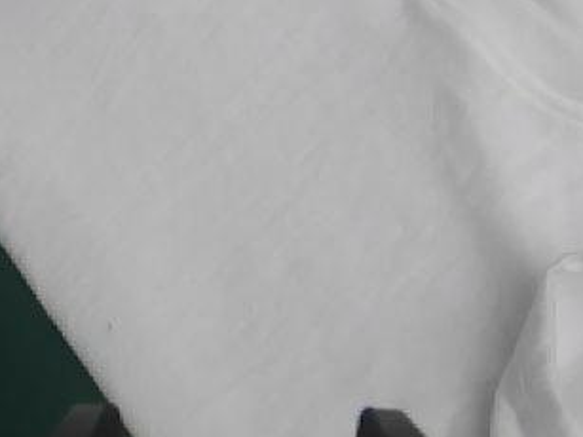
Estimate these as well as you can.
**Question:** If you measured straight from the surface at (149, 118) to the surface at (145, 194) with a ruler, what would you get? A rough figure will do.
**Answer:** 3 centimetres

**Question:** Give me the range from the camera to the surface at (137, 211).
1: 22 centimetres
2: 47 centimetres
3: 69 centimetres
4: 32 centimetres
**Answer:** 4

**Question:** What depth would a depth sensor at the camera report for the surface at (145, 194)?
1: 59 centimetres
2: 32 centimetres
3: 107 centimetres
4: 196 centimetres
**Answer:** 2

